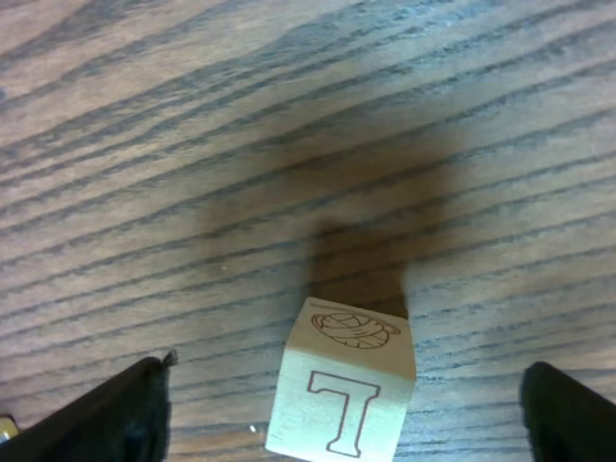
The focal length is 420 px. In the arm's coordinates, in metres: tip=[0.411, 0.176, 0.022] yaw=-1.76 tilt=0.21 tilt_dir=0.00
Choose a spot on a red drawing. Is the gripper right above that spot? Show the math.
Red drawing: pixel (361, 392)
Going straight down, the gripper lands at: (354, 382)
Offset right in the image: about 0.002 m
Offset up in the image: about 0.000 m
Image right, in the arm's axes = (cos(yaw), sin(yaw)) = (cos(-1.76), sin(-1.76)) = (-0.188, -0.982)
Image up, in the arm's axes = (-sin(yaw), cos(yaw)) = (0.982, -0.188)
Move = offset right * image right + offset up * image up = 0.002 * (-0.188, -0.982) + 0.000 * (0.982, -0.188) = (0.000, -0.002) m
Target = tip + move = (0.411, 0.176) + (0.000, -0.002) = (0.411, 0.174) m
Length of the move = sqrt(0.000^2 + (-0.002)^2) = 0.002 m
Lined up (within 0.02 m)? 0.002 < 0.02, so yes
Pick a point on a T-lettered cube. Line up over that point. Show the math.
T-lettered cube: pixel (349, 370)
Going straight down, the gripper lands at: (354, 382)
Offset right in the image: about -0.001 m
Offset up in the image: about 0.005 m
Image right, in the arm's axes = (cos(yaw), sin(yaw)) = (cos(-1.76), sin(-1.76)) = (-0.188, -0.982)
Image up, in the arm's axes = (-sin(yaw), cos(yaw)) = (0.982, -0.188)
Move = offset right * image right + offset up * image up = -0.001 * (-0.188, -0.982) + 0.005 * (0.982, -0.188) = (0.005, 0.000) m
Target = tip + move = (0.411, 0.176) + (0.005, 0.000) = (0.416, 0.176) m
Length of the move = sqrt(0.005^2 + 0.000^2) = 0.005 m
Lined up before the move (within 0.02 m)? 0.005 < 0.02, so yes
